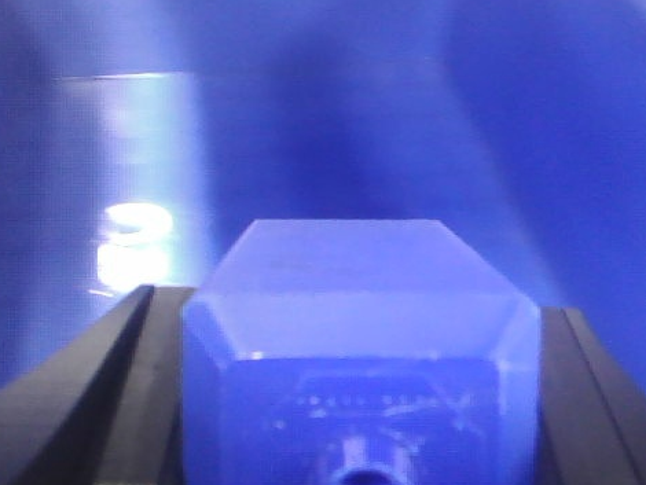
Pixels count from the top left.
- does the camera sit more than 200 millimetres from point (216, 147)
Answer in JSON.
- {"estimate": true}
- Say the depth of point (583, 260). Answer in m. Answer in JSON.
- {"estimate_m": 0.349}
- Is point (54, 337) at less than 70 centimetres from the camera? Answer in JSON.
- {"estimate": true}
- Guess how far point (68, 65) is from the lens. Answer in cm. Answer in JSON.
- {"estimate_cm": 47.1}
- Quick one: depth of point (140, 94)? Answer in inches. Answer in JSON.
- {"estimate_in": 18.4}
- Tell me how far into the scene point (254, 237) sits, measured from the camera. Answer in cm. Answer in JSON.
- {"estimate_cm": 11.3}
